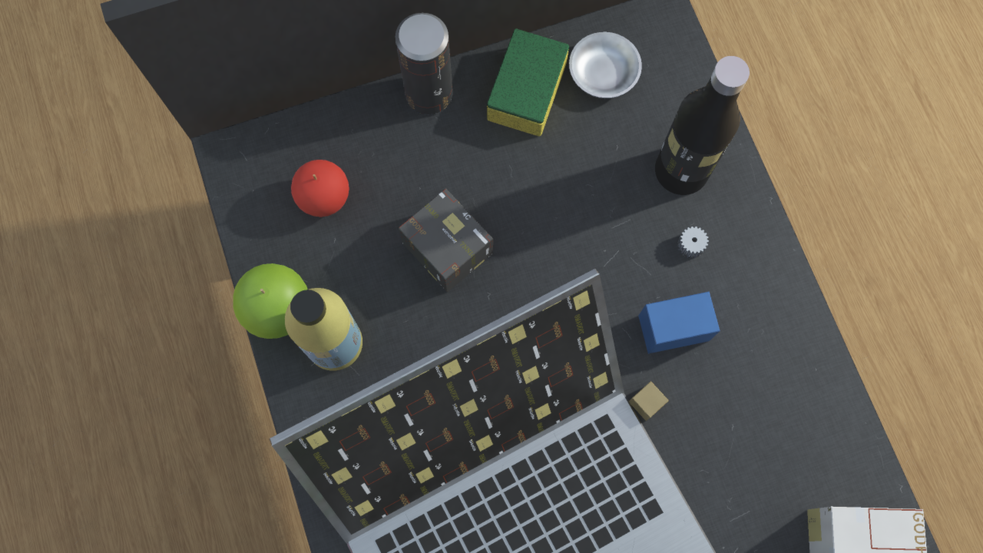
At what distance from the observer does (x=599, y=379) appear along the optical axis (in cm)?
97.2

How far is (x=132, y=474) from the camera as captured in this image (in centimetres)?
159.7

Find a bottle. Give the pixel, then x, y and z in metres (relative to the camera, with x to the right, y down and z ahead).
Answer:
[323,329], at (-0.153, 0.048, 0.900)

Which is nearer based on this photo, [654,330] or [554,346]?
[554,346]

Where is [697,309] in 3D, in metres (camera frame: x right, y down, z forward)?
(0.207, 0.034, 0.992)

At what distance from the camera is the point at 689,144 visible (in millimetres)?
958

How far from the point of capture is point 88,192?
1.725 meters

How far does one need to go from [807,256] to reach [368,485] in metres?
1.046

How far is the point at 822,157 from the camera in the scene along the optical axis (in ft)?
5.735

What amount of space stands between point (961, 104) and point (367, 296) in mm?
1265

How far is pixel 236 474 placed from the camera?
1.597m

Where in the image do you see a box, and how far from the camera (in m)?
(446, 240), 1.007 m

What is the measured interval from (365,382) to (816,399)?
46.6 cm

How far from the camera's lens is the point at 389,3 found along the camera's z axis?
1031 mm

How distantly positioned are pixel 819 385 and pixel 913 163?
88.6 cm

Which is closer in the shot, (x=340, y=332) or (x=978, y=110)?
(x=340, y=332)

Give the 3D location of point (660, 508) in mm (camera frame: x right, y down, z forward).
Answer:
(167, 230, 976)

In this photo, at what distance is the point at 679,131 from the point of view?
3.149 ft
